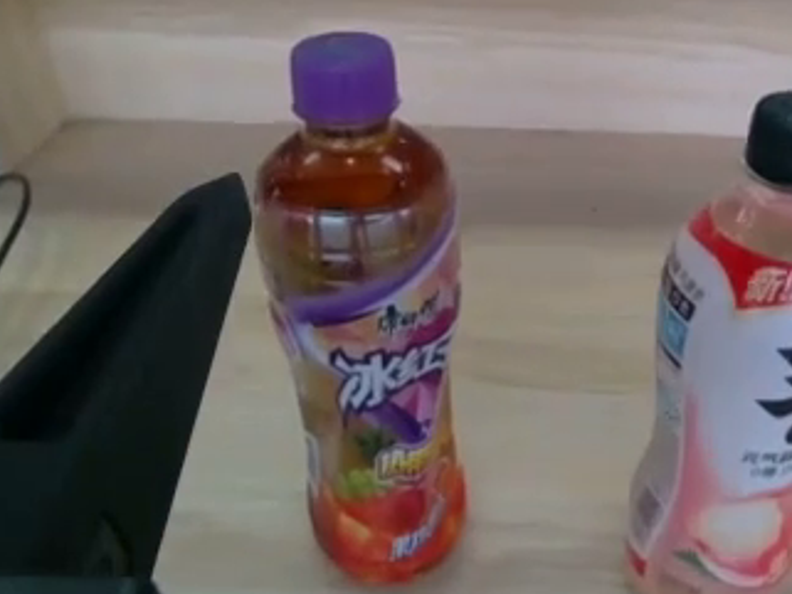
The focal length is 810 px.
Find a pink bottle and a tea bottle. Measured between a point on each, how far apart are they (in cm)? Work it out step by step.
Pink bottle: at (758, 353), depth ~ 23.3 cm
Tea bottle: at (368, 306), depth ~ 23.3 cm
Difference in the image plane ~ 11.3 cm
Depth difference = 23.3 - 23.3 = 0.0 cm
Straight-line distance = sqrt(difference in the image plane**2 + depth difference**2) = sqrt(11.3**2 + 0.0**2) = 11.3 cm
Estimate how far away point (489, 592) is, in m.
0.335
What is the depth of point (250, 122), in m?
0.653
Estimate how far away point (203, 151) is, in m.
0.619
